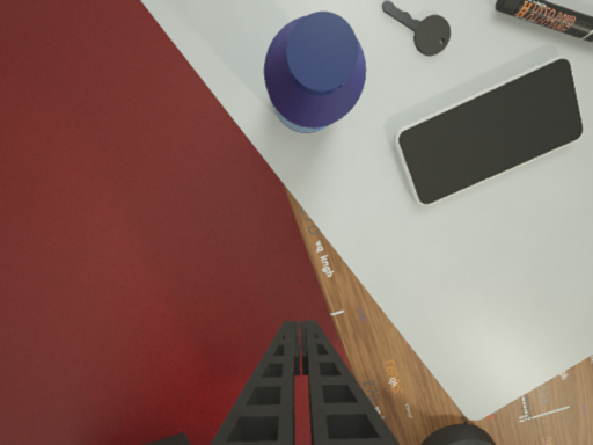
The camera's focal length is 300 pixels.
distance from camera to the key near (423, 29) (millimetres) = 227
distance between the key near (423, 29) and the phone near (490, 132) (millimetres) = 97
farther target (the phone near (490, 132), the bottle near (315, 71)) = phone
